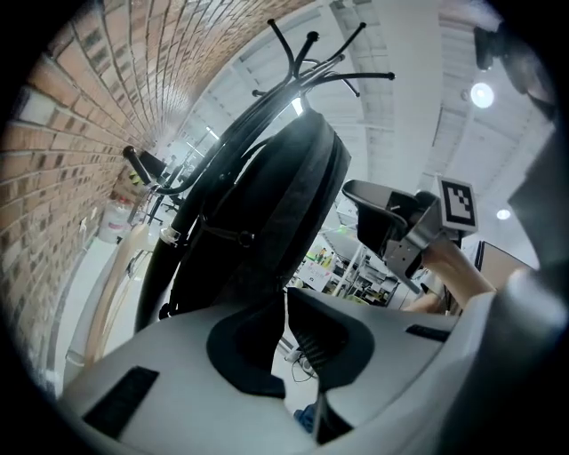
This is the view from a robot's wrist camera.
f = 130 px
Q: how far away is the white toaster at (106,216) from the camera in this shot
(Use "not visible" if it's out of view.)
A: not visible
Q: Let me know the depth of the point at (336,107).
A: 1.322 meters.
